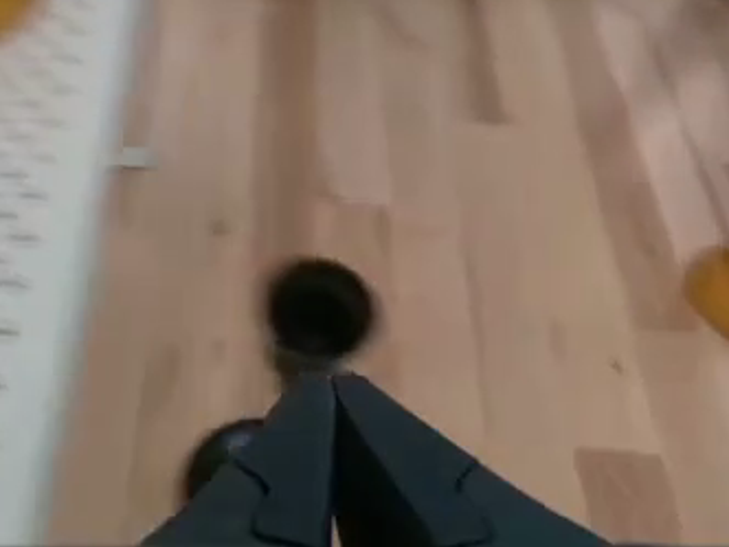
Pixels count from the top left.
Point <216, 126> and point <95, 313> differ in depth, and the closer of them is point <95, 313>.
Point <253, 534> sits 59 millimeters from the camera.
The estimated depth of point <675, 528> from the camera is 369 millimeters.
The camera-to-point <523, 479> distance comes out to 367 millimeters.
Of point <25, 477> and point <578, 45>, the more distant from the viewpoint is point <578, 45>.
